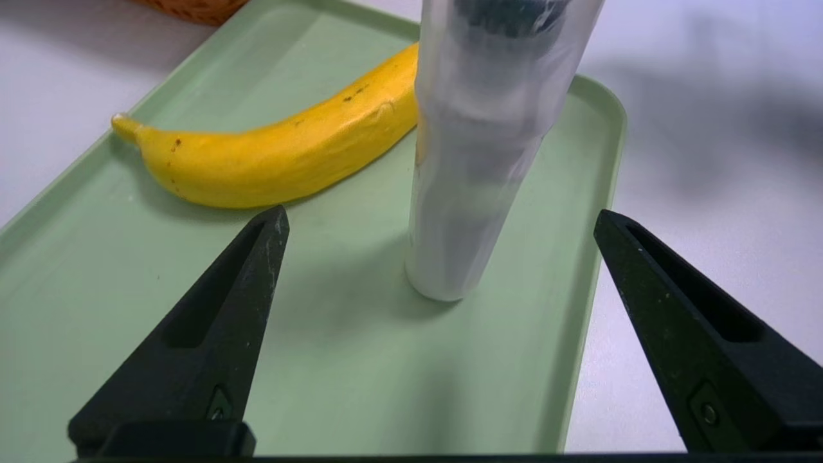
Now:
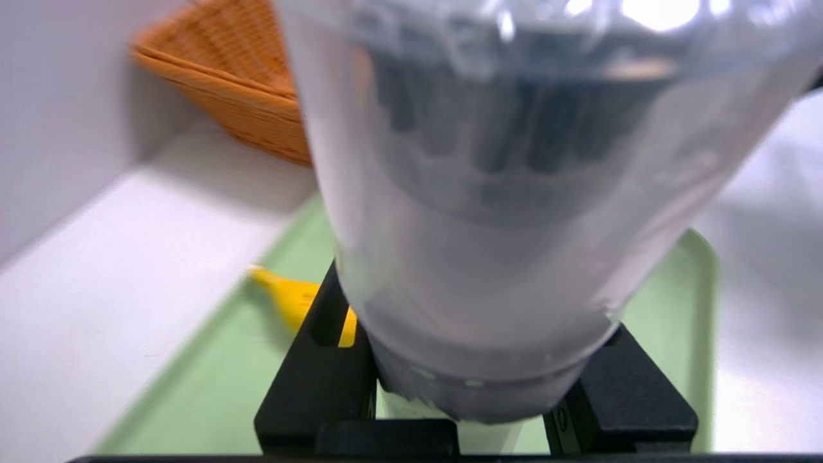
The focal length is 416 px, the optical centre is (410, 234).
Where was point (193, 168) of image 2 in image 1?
[50, 18]
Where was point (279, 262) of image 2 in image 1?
[152, 114]
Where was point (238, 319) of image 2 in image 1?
[104, 179]
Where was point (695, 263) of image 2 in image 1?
[604, 126]
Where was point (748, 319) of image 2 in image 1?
[646, 178]
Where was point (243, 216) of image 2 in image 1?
[115, 74]
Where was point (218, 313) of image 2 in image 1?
[77, 170]
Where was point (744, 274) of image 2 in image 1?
[650, 138]
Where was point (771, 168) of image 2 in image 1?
[691, 40]
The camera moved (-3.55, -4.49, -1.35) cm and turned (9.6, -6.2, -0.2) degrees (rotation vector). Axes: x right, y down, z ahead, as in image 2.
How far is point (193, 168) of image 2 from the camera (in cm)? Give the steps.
In image 1: (50, 18)
Lens distortion: small
Corrected for the turn = (50, 18) rotated by (-9.6, 6.2, 0.2) degrees = (142, 112)
Shift in y = 112 - 168 = -56 px
Pixels from centre = 112 - 234 = -122 px
Depth = (focal length * move down - pixels from centre * move ahead) / shift = (416 * (-4.49) - (-122) * (-1.35)) / (-56) = (-1867.84 - 164.7) / (-56) = -2032.54 / (-56) = 36.3 cm
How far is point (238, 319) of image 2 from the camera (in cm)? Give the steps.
In image 1: (104, 179)
Lens distortion: small
Corrected for the turn = (104, 179) rotated by (-9.6, 6.2, 0.2) degrees = (171, 250)
Shift in y = 250 - 319 = -69 px
Pixels from centre = 250 - 234 = 16 px
Depth = (focal length * move down - pixels from centre * move ahead) / shift = (416 * (-4.49) - 16 * (-1.35)) / (-69) = (-1867.84 - (-21.6)) / (-69) = -1846.24 / (-69) = 26.8 cm
